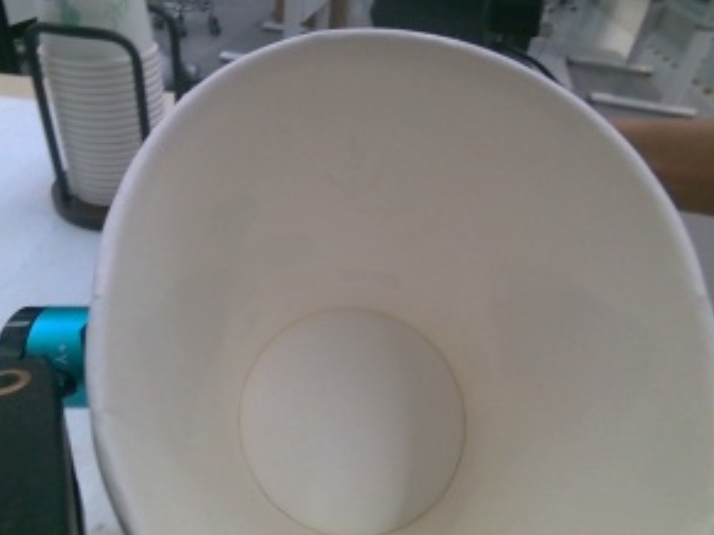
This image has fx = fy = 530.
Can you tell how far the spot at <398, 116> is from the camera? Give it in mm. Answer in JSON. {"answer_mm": 86}
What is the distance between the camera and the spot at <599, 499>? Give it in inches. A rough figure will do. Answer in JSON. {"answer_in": 3}
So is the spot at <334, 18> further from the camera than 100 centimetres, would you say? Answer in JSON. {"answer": true}
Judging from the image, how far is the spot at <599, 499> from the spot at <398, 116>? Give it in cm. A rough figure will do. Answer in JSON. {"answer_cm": 6}
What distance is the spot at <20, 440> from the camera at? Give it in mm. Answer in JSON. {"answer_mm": 56}
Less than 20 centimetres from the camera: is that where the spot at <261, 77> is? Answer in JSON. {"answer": true}
